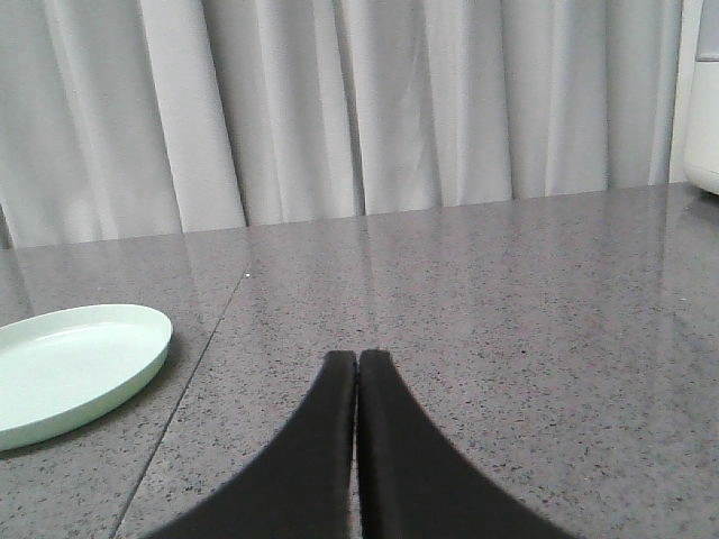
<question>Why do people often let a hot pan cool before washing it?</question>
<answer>Cold water on a hot pan can make it warp, and waiting also helps avoid burns.</answer>
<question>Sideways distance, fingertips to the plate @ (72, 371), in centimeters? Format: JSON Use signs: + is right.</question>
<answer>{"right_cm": -21.5}</answer>
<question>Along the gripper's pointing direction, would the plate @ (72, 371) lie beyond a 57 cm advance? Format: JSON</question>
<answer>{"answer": false}</answer>
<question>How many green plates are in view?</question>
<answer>One.</answer>
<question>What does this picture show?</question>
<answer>A pale green plate sits at the left of a speckled grey surface, with a light grey curtain behind it and a dark gripper shape at the bottom.</answer>
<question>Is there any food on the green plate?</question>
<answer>No, it's empty.</answer>
